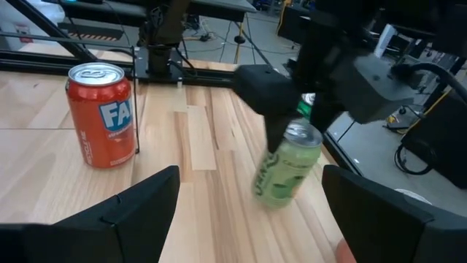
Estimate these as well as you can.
<question>Can you say whether moving the gripper left would take it away from the orange-red can at (98, 88)?</question>
<answer>no</answer>
<question>What direction should the gripper shift laterally to get farther from the green can at (286, 165)?</question>
<answer>left</answer>
<question>I need the image direction: is the green can at (286, 165) up or down from the orange-red can at (98, 88) in this shot?</question>
<answer>down</answer>
<question>Would the fingertips end up beyond the orange-red can at (98, 88) if the gripper moved forward exactly 30 cm?</question>
<answer>yes</answer>
<question>Will moving the gripper forward by 8 cm overshoot the green can at (286, 165) at the fingertips?</question>
<answer>no</answer>
